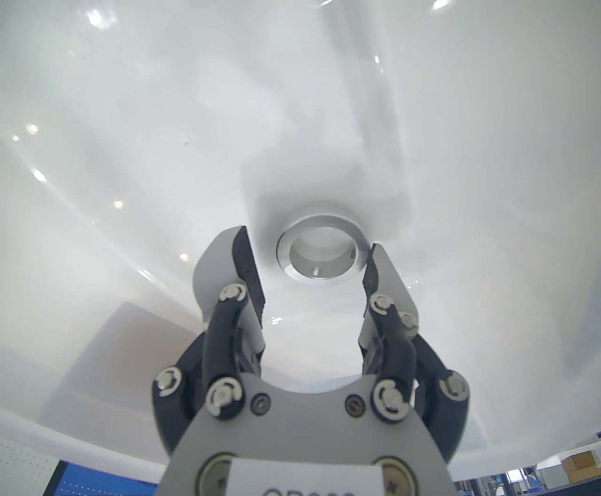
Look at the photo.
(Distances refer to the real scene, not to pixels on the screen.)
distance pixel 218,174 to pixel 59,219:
3.9 in
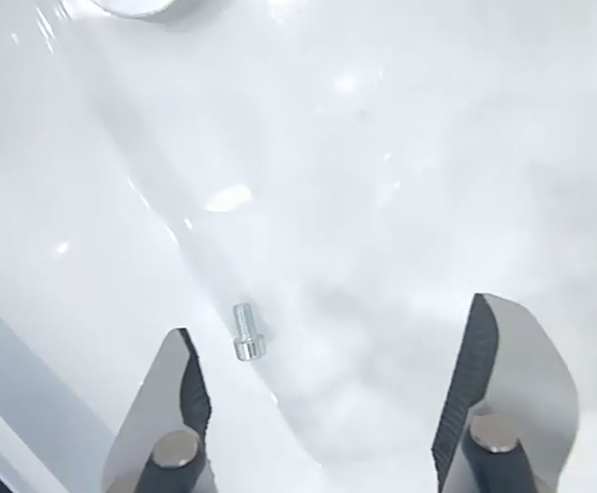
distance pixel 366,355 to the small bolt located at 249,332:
2.1 in
